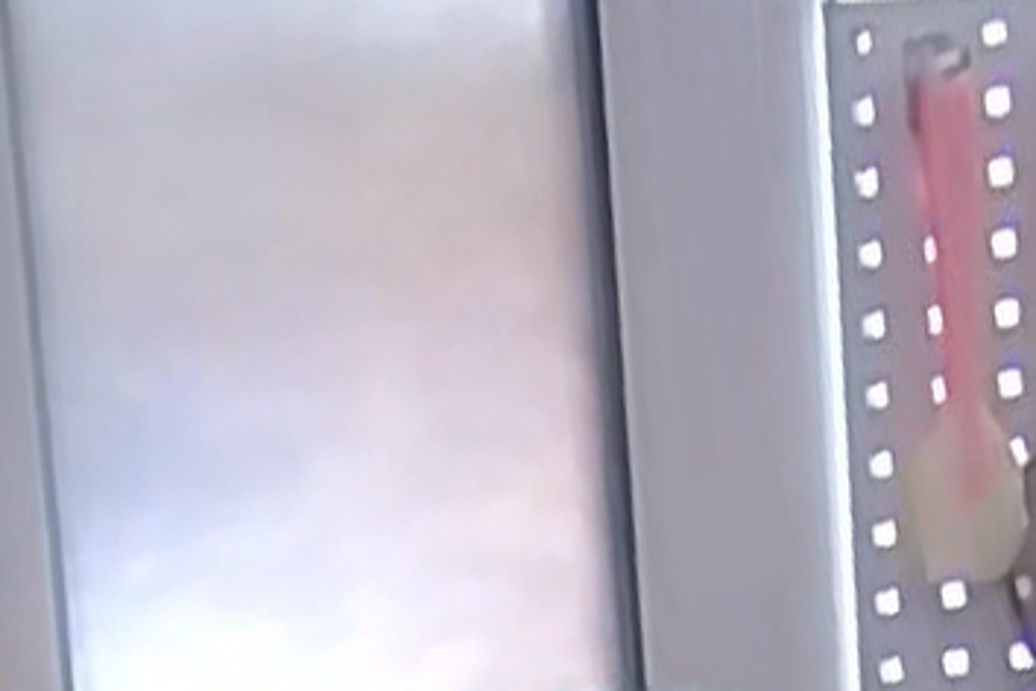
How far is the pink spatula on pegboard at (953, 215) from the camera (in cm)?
108.8
